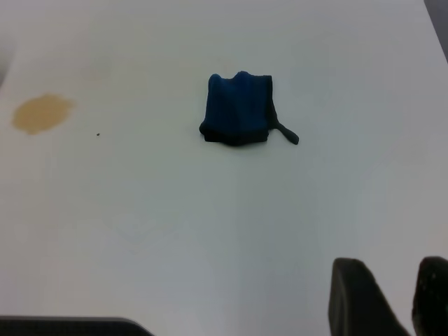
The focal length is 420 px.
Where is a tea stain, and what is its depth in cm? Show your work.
Pixel: (41, 113)
Endpoints: (13, 124), (72, 102)
Apparent size = sqrt((72 - 13)^2 + (124 - 102)^2) = 63 px
Actual size: about 8.6 cm
Depth = focal length * actual size / apparent size = 420 * 8.6 / 63 = 57.3 cm
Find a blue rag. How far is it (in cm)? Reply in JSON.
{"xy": [238, 110], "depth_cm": 59.1}
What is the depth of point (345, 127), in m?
0.594
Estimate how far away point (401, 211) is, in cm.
52.3
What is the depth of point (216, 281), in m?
0.477
